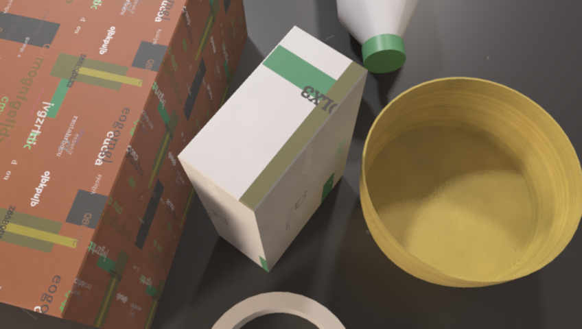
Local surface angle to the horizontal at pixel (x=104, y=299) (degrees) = 90°
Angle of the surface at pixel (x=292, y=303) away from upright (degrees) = 90°
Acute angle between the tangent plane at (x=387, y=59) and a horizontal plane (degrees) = 90°
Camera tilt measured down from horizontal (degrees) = 68°
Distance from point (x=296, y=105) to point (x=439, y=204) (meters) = 0.163 m
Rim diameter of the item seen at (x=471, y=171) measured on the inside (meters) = 0.126 m
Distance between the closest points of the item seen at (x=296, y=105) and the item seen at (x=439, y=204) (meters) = 0.008 m
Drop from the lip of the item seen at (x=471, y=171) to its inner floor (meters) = 0.054 m
